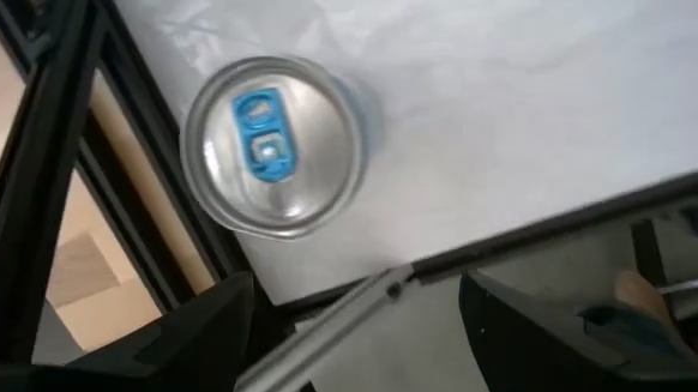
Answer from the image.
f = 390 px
Does the end effector have to travel left to line up with the black frame rail located at column 63, row 180?

yes

Based on the hand-eye camera, up or down to aim at the black frame rail located at column 63, row 180?

up

